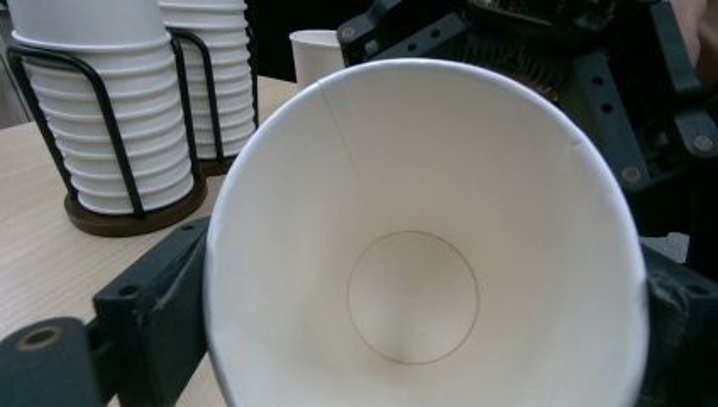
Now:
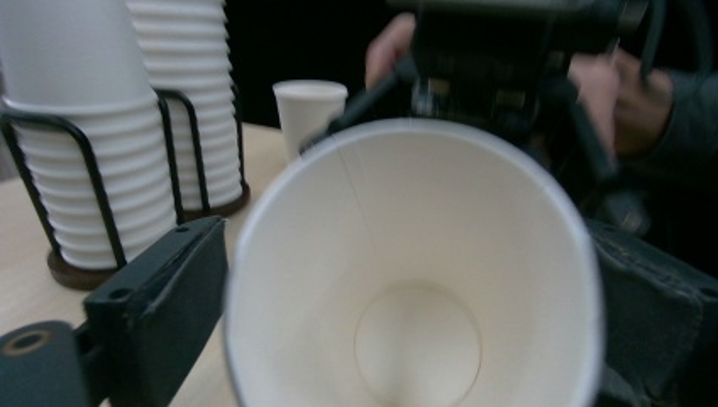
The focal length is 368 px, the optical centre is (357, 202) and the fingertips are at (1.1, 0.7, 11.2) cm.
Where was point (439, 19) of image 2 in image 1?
out of view
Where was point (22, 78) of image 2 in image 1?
[29, 11]
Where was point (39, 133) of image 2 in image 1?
[51, 71]
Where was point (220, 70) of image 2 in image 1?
[235, 10]
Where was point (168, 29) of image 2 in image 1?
out of view
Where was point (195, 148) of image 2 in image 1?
[210, 95]
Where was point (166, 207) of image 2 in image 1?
[181, 156]
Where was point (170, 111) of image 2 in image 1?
[183, 53]
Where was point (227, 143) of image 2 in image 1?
[242, 91]
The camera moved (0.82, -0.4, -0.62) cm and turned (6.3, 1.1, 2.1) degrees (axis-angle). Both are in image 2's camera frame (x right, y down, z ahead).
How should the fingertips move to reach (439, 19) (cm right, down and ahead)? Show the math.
Same point in image 1: out of view, so can't triangulate
Depth by eye ≈ 12.1 cm
Right of the camera = (x - centre x) · depth / focal length = (439 - 357) · 12.1 / 368 = 2.7 cm
Down from the camera = (y - centre y) · depth / focal length = (19 - 202) · 12.1 / 368 = -6.0 cm
From the fingertips = (right, down, depth) - fingertips = (2.7, -6.0, 12.1) - (1.1, 0.7, 11.2) = (1.6, -6.7, 0.9) cm
Is that point where the fingertips would close? no
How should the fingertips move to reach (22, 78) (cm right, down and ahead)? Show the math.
Same point in image 1: (29, 11)
Lens distortion: small
With the camera's turn undone = (29, 11) rotated by (-6.3, -1.1, -2.1) degrees = (26, 69)
Disparity in y = 69 - 78 = -9 px, too small to triangulate
Depth by eye ≈ 20.6 cm
Right of the camera ≈ -18.9 cm
Down from the camera ≈ -7.0 cm
From the fingertips = (right, down, depth) - fingertips = (-18.9, -7.0, 20.6) - (1.1, 0.7, 11.2) = (-20.0, -7.7, 9.4) cm
Is that point where the fingertips would close? no
